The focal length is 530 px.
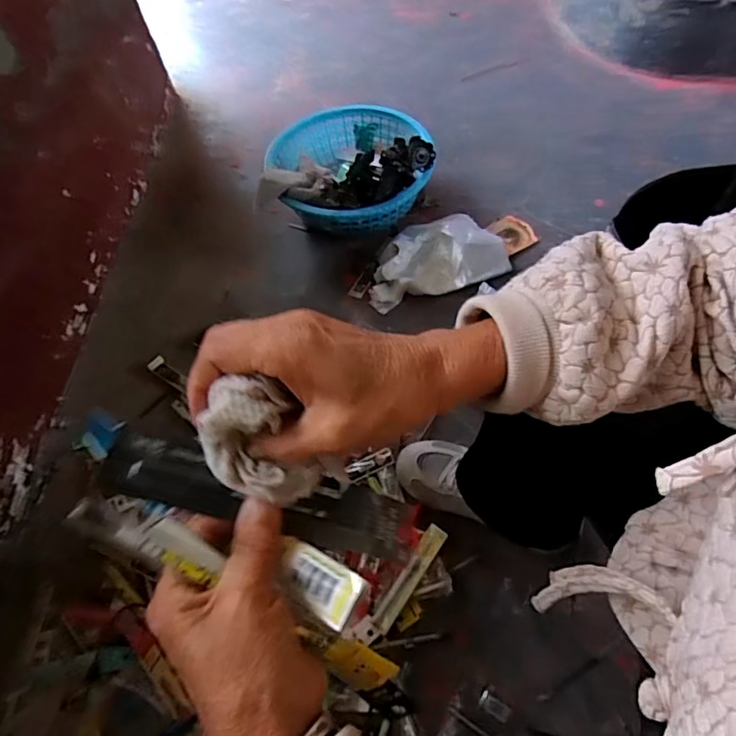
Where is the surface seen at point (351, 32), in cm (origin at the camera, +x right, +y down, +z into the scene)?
(-4.4, -97.5, 151.2)

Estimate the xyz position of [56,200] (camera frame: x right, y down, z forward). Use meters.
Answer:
(-0.526, -0.287, 0.932)

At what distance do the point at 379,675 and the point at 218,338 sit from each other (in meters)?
0.193

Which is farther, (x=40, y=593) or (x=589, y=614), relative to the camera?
(x=40, y=593)

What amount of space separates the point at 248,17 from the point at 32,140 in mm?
1027

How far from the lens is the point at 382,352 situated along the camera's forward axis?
0.256 metres

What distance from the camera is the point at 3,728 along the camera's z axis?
695 mm

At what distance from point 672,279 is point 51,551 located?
35.76 inches

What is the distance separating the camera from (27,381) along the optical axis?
2.921ft

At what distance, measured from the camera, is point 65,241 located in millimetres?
949

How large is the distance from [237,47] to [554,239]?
111.7cm

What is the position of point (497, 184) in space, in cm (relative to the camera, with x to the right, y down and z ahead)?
(27.5, -38.7, 109.2)

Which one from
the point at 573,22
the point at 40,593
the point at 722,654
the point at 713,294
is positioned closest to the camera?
the point at 722,654

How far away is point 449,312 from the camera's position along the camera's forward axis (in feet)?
3.118

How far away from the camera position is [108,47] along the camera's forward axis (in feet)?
3.570

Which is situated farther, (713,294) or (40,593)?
(40,593)

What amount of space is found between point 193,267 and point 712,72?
1.297 metres

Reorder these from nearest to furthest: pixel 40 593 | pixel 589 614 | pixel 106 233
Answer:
1. pixel 589 614
2. pixel 40 593
3. pixel 106 233

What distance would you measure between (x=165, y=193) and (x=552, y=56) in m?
1.048

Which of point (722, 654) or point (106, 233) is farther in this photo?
point (106, 233)

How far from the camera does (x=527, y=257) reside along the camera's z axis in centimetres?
99.3

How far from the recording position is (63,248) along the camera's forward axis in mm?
943

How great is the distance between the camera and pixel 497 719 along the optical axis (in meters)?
0.623
